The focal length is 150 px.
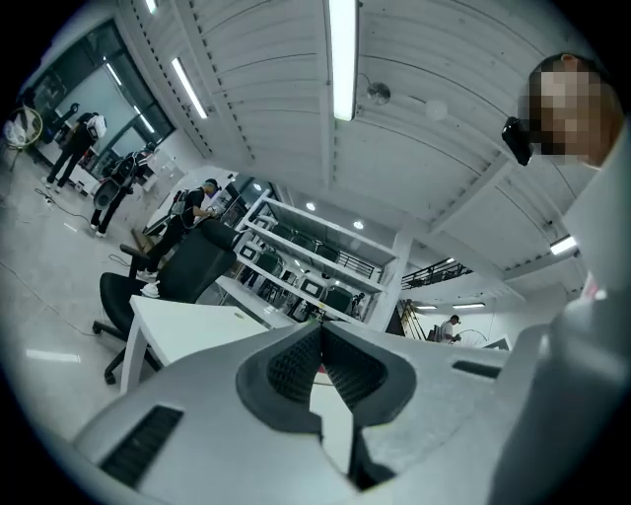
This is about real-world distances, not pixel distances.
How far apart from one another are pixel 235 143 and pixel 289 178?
134.9 cm

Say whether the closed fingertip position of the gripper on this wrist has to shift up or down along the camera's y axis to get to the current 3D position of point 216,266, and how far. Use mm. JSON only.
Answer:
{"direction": "down", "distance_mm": 60}

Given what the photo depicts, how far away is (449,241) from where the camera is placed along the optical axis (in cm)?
203.4

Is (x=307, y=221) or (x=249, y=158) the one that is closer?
(x=307, y=221)

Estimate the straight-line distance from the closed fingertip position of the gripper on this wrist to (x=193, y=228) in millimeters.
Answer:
1385

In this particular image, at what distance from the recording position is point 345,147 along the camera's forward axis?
1759 mm

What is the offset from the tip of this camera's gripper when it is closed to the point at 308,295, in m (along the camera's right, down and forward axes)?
(-0.107, 0.398, 1.319)

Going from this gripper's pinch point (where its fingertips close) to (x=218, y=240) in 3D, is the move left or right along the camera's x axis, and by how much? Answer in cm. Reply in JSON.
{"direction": "left", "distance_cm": 73.1}

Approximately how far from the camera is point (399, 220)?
226.3 cm

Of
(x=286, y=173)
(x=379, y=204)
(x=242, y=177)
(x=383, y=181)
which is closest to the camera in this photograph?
(x=383, y=181)

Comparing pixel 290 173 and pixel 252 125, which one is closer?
pixel 252 125

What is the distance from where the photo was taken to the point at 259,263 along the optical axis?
1718 millimetres

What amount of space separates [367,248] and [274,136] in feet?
7.564

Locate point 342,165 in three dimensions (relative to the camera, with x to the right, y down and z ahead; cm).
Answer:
(36.8, -127.9, 205.4)

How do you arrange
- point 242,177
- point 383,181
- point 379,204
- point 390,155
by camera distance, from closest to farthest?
point 390,155, point 383,181, point 379,204, point 242,177

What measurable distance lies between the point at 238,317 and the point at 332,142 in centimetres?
213.8

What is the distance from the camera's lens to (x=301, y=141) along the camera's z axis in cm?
197.7

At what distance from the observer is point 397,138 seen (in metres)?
1.315

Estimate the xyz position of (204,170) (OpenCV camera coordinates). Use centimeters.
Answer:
(-325.7, -229.0, 335.4)

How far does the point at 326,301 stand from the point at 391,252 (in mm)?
880

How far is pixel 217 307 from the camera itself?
0.610m

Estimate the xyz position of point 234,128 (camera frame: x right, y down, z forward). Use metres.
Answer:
(-1.564, -2.260, 2.094)

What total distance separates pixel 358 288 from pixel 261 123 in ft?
9.649

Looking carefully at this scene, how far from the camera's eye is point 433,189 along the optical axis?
1.615 metres

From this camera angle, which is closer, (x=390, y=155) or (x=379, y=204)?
(x=390, y=155)

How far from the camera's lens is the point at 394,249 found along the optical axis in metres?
2.140

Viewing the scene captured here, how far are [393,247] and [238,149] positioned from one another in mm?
3525
